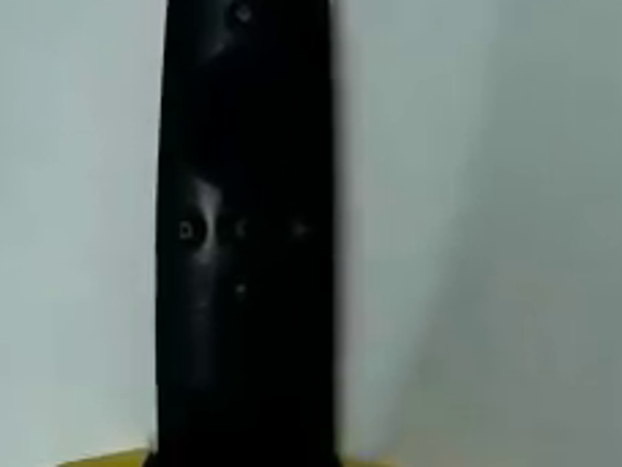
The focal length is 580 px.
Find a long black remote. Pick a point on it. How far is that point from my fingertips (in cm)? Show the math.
Where the fingertips would meet: pixel (244, 389), depth ≈ 12.4 cm
Long black remote: pixel (246, 94), depth ≈ 11.2 cm
Ahead = object depth - fingertip depth = 11.2 - 12.4 = -1.2 cm
Right of the fingertips ≈ 0.1 cm
Down from the fingertips ≈ -6.5 cm
Straight-line distance = √(ahead² + right² + down²) = √((-1.2)² + 0.1² + (-6.5)²) = 6.6 cm
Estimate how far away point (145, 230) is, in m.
0.135
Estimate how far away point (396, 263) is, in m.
0.131
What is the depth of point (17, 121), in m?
0.141
